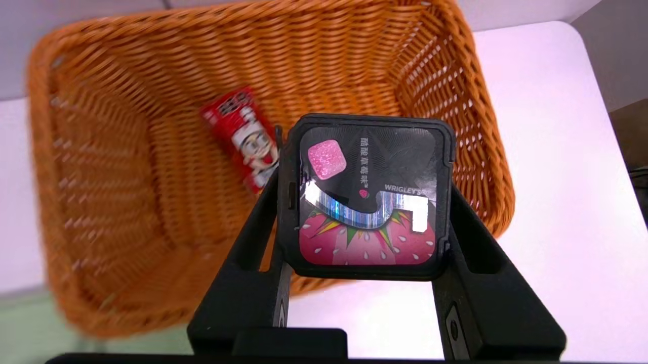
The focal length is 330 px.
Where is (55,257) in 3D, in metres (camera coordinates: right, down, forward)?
(-0.157, 0.042, 0.188)

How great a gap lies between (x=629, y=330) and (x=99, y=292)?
44.8 centimetres

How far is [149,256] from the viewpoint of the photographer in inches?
9.69

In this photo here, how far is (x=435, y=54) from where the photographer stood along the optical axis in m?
0.259

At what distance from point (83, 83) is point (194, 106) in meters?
0.083

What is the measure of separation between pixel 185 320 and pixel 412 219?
160mm

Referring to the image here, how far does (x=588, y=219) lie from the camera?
0.328 m

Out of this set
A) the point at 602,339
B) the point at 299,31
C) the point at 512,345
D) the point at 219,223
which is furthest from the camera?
the point at 602,339

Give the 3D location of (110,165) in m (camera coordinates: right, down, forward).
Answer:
(-0.158, -0.014, 0.238)

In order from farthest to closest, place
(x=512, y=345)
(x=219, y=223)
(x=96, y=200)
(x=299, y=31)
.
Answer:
(x=219, y=223), (x=299, y=31), (x=96, y=200), (x=512, y=345)

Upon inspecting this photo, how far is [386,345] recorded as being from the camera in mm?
286

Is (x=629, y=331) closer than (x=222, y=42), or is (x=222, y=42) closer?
(x=222, y=42)

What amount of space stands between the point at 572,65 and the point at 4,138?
56.1cm

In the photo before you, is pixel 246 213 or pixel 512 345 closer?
pixel 512 345

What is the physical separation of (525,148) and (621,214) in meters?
0.119

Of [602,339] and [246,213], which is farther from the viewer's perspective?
[602,339]

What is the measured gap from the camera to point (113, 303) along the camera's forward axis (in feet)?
0.645

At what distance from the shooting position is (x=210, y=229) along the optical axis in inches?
10.76

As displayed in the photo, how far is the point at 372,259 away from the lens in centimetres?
9.3

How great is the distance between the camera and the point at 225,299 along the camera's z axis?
7.9 centimetres

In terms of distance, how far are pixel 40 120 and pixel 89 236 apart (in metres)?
0.076

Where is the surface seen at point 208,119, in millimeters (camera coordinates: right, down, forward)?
(-91, -50, 254)

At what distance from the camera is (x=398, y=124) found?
91mm
